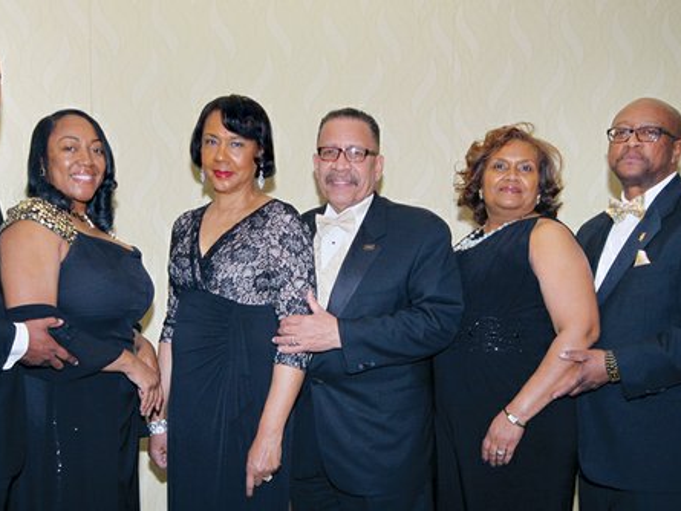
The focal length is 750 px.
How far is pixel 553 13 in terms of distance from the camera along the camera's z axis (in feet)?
12.2

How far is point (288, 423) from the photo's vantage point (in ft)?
7.44

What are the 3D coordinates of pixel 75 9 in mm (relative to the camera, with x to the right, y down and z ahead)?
(-1183, -1098, 3270)

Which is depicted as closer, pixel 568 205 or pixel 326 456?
pixel 326 456

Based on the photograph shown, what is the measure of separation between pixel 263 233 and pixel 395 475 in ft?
2.79

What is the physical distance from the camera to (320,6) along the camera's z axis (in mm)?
3506

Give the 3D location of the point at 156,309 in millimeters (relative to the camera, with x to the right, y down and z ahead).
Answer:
(-869, 257, 3482)

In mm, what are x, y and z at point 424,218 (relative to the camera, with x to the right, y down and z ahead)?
(273, -122, 2445)

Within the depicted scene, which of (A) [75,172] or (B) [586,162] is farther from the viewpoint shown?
(B) [586,162]

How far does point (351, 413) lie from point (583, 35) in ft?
7.93

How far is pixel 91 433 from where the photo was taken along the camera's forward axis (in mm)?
2180

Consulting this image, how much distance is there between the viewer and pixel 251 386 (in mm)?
2219

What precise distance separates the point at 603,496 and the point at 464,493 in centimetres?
45

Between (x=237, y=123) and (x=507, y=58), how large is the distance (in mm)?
1857

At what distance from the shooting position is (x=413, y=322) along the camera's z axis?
7.51ft

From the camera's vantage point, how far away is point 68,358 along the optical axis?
6.78 ft

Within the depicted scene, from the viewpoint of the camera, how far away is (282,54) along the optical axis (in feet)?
11.4

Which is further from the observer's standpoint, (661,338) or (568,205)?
(568,205)

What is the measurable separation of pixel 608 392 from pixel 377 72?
1.86 meters

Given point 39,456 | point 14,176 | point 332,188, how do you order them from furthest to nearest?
point 14,176, point 332,188, point 39,456

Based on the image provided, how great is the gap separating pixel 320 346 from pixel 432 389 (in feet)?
1.86

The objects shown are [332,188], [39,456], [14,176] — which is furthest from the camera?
[14,176]

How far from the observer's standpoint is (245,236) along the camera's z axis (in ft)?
7.33
